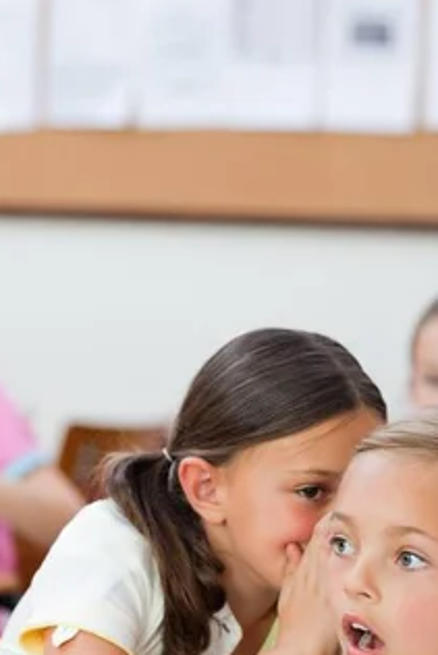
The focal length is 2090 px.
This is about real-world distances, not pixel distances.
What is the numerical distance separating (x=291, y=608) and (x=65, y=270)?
2.95 m

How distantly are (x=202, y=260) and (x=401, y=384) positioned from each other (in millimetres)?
537

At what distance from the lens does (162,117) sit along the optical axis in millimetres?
4660

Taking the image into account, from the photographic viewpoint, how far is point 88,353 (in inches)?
188

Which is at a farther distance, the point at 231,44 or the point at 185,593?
the point at 231,44

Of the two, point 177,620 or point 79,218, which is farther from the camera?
point 79,218

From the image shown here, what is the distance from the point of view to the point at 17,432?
3.57m

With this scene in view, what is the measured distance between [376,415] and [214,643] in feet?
0.90

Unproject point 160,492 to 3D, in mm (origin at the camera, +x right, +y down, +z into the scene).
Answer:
(-57, 163, 2061)

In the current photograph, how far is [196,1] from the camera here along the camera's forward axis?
4.67 metres

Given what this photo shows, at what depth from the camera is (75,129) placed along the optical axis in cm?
473

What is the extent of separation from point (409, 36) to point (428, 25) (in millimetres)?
45

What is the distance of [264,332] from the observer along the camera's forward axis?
205 cm

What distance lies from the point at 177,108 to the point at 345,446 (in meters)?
2.74

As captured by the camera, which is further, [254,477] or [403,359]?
[403,359]

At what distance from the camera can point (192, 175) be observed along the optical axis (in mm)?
4628

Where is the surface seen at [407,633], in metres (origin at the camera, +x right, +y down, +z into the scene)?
(0.16, 0.26, 1.76)

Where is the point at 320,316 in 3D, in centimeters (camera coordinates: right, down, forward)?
(22, -2, 456)

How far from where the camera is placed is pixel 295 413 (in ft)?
6.50

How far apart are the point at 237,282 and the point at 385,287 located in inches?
13.5

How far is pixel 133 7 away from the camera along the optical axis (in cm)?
471
